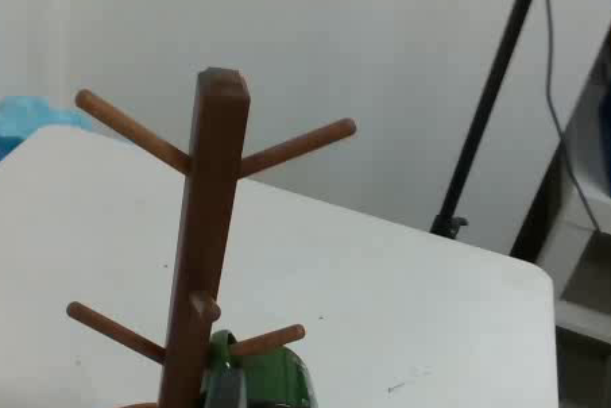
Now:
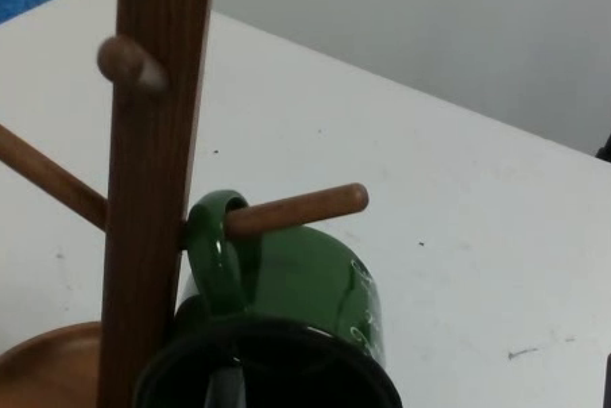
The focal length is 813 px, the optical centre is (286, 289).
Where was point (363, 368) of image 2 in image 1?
out of view
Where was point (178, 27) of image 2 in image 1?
[210, 270]
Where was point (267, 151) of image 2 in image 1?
hidden
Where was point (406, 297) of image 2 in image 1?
[316, 359]
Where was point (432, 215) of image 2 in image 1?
[324, 295]
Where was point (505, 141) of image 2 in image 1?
[366, 228]
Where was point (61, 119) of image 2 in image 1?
[48, 255]
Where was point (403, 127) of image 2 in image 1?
[294, 227]
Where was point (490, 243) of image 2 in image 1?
[366, 311]
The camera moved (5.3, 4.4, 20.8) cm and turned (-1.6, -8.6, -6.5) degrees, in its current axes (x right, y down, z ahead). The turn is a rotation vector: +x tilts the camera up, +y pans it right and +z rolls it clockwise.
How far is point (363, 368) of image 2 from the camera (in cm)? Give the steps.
In image 1: out of view, so can't triangulate
Depth by eye ≈ 24.8 cm
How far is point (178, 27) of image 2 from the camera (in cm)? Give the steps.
In image 1: (210, 270)
Lens distortion: small
Without the rotation = (210, 270) rotated by (1.6, 8.6, 6.5) degrees = (336, 246)
Disparity in y = 246 - 27 = 219 px
Pixels from centre = 246 - 289 = -43 px
Depth = (focal length · move down - pixels from centre · move ahead) / disparity = (813 · 4.4 - (-43) · 20.8) / 219 = (3577.2 - (-894.4)) / 219 = 4471.6 / 219 = 20.4 cm
